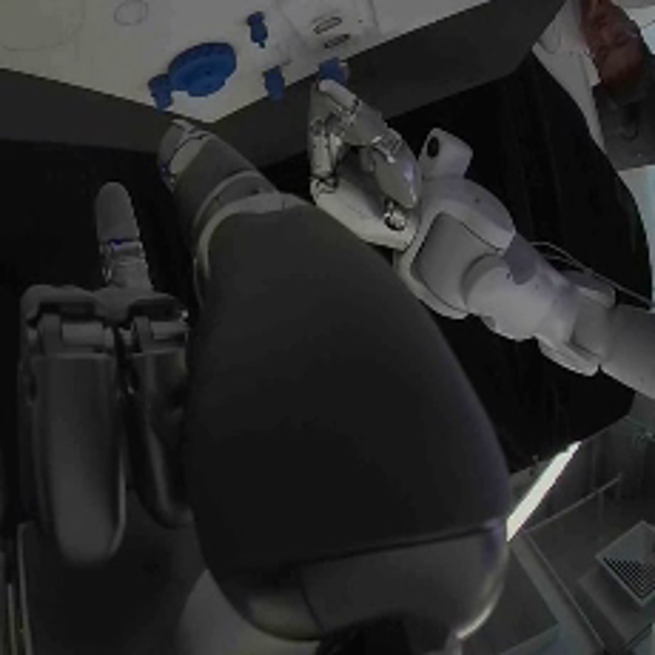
how far past point 32,123 is point 511,146, depth-wise
Report lengths in centimetres. Digits only.
103.1

the depth at point 163,52, in centimetres? Digits only.
23.9

Which is closer to the camera if you compare point 75,4 and point 499,166?
point 75,4

What distance separates point 417,7 from the camera, in centimetres? Digits only.
30.0

Checking: how far is point 488,132 from my camera right now, in centimetres? Digits only.
125.1

